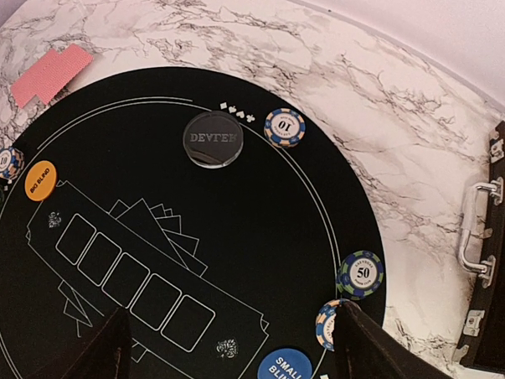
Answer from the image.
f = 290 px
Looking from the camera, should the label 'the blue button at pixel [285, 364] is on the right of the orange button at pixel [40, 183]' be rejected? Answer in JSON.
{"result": "no"}
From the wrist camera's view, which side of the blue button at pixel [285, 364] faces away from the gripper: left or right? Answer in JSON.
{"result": "right"}
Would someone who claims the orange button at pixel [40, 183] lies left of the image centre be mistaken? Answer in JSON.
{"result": "no"}
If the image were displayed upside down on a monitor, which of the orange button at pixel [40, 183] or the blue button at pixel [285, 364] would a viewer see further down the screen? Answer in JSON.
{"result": "the orange button"}
